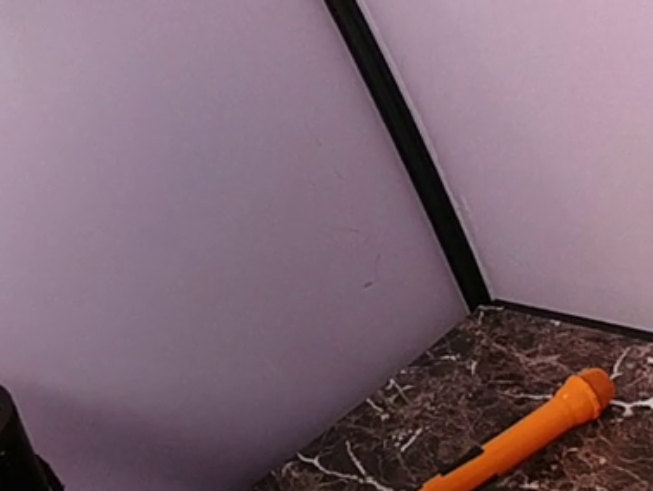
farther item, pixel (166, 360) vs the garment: no garment in this image
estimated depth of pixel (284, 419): 78.0 cm
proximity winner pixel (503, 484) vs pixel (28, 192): pixel (503, 484)
